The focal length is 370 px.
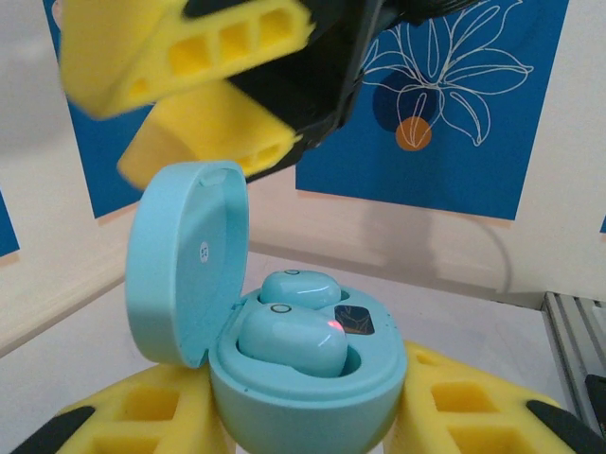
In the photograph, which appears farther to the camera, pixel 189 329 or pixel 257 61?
pixel 257 61

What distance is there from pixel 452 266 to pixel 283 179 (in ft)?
1.26

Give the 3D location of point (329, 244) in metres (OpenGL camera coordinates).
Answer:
(0.054, -0.042, -0.810)

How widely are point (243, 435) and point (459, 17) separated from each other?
67.5 cm

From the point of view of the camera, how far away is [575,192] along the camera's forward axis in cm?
59.3

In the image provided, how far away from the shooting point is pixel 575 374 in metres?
0.48

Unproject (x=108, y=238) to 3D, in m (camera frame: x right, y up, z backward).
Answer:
(-0.354, -0.025, -0.670)

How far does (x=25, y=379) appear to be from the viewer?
472 mm

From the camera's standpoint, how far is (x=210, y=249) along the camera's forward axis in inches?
3.54

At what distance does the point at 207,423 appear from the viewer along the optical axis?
64 mm

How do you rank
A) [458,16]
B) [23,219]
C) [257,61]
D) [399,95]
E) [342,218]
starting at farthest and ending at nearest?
1. [342,218]
2. [399,95]
3. [458,16]
4. [23,219]
5. [257,61]

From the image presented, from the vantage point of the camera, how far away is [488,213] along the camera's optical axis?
2.156ft

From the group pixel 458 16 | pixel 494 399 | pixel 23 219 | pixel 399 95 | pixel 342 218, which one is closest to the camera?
pixel 494 399

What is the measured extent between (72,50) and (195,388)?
0.08 meters

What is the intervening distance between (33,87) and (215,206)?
588 millimetres

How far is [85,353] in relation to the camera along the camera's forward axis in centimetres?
51.5

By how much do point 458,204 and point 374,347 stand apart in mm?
662

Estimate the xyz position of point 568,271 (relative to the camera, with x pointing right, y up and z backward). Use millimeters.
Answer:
(459, -81, -639)

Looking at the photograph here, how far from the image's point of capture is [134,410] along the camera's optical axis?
69mm

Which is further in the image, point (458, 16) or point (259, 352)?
point (458, 16)

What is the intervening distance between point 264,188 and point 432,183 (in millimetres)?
353

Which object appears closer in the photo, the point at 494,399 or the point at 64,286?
the point at 494,399

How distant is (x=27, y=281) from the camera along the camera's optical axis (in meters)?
0.55
